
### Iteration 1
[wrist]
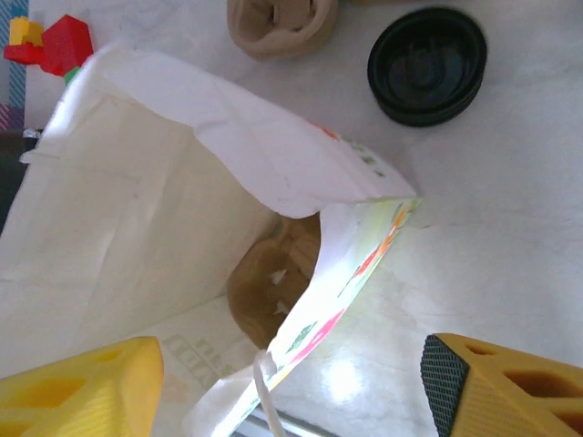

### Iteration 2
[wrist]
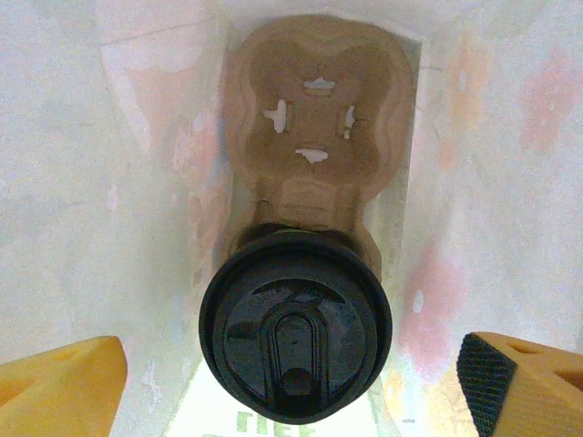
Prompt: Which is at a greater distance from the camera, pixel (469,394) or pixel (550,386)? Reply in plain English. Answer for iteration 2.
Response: Pixel (469,394) is more distant.


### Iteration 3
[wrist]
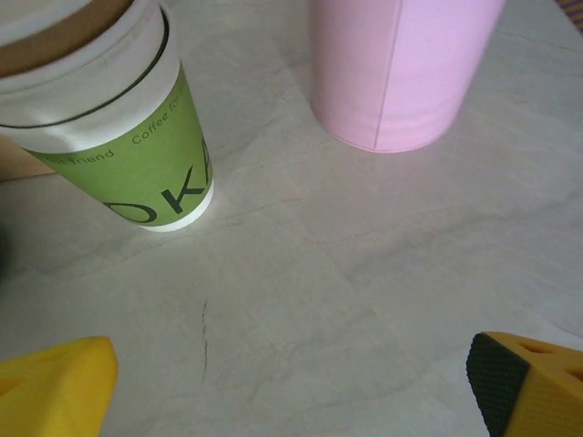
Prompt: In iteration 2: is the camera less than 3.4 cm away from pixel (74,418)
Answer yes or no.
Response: no

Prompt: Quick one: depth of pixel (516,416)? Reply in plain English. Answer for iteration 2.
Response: 7.2 cm, roughly.

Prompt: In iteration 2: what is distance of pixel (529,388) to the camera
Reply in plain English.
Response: Looks like 6.7 cm.

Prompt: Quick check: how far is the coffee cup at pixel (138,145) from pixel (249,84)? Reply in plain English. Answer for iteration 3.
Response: About 15.4 cm.

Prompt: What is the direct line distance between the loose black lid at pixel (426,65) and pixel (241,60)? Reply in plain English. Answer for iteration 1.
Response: Straight line: 21.2 cm.

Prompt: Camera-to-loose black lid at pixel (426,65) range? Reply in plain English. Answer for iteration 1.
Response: Approximately 29.9 cm.

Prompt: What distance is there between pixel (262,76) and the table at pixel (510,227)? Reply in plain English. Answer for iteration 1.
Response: Approximately 29.2 cm.

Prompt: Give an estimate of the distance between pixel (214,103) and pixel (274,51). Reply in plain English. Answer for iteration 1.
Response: 22.4 cm

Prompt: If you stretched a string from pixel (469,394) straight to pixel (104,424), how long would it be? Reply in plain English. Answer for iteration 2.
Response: Around 9.0 cm.

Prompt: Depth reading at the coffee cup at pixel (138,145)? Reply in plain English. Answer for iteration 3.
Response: Approximately 14.9 cm.

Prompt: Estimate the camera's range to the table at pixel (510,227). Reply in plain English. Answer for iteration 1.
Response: 30.3 cm.

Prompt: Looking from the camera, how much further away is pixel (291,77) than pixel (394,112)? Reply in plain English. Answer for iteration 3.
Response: Around 7.3 cm deeper.

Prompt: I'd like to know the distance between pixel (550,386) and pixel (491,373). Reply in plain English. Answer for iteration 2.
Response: I get 1.7 cm.

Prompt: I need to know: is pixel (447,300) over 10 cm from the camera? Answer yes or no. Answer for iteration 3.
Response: yes

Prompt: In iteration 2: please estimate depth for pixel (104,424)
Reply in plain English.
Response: Somewhere near 8.5 cm.

